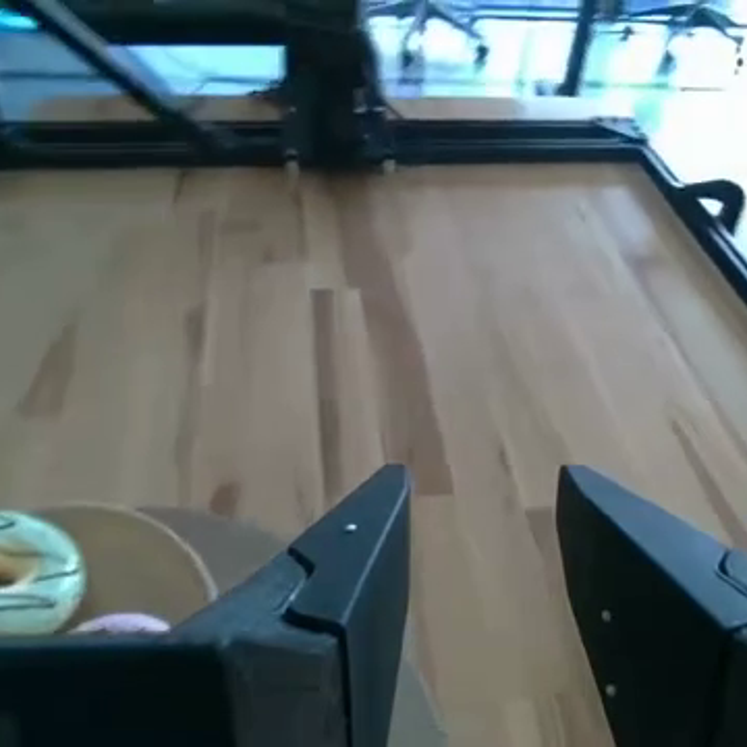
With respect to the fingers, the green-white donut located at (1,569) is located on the left.
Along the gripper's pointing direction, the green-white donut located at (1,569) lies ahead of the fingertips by 19.2cm.
